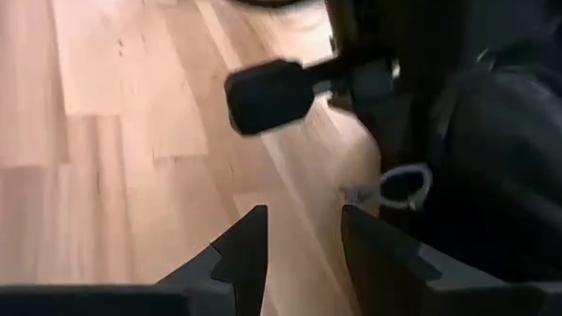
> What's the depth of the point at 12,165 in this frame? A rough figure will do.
Around 16 centimetres.
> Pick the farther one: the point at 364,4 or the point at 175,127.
The point at 175,127.
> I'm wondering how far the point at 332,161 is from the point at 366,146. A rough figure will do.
Around 6 centimetres.
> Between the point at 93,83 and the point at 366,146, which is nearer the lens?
The point at 93,83.
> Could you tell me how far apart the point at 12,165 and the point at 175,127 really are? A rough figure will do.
Around 9 centimetres.
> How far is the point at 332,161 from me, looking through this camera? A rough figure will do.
Around 27 centimetres.
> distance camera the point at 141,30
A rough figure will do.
Around 27 centimetres.
